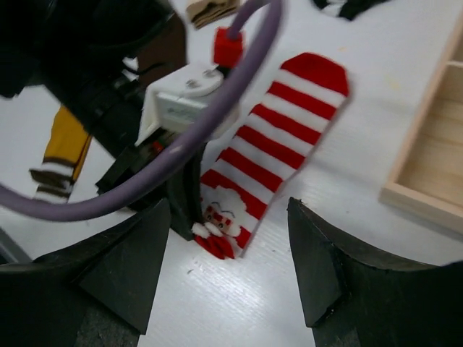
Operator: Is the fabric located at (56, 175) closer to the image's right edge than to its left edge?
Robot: No
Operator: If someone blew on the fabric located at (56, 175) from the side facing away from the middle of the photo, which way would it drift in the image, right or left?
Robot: Right
